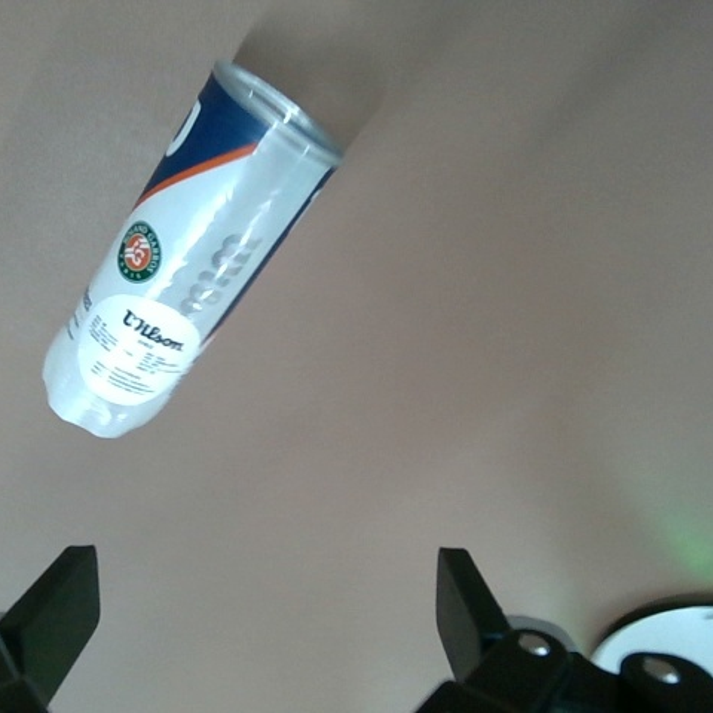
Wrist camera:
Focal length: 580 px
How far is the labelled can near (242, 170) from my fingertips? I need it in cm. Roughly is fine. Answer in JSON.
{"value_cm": 17}
